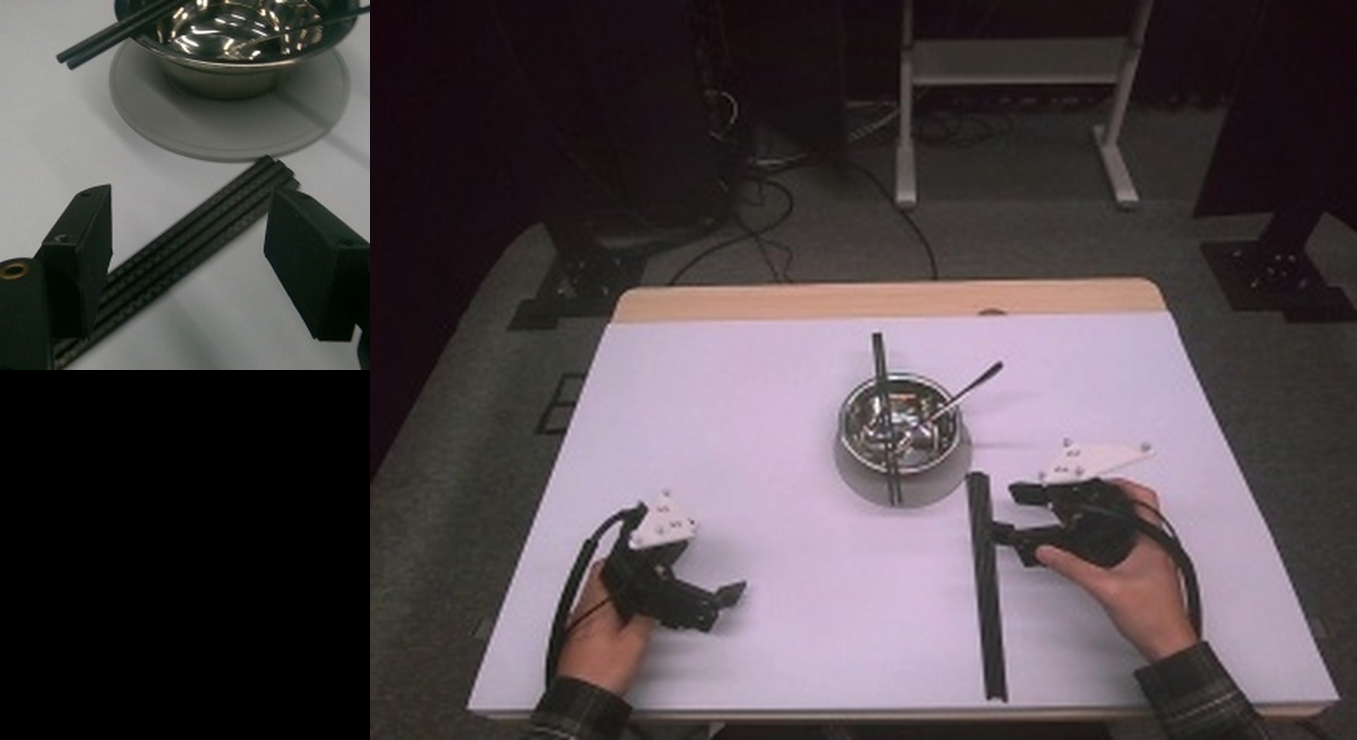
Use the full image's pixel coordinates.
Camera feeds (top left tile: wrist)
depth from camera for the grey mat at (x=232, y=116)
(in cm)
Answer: Approximately 20.6 cm
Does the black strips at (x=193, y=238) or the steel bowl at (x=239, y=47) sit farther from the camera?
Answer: The steel bowl
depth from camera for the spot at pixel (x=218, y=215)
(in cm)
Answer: Approximately 16.7 cm
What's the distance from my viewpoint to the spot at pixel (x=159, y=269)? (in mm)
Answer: Approximately 152 mm
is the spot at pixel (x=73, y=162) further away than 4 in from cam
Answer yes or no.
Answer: Yes
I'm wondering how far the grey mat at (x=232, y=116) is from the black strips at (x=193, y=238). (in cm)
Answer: Approximately 8.4 cm
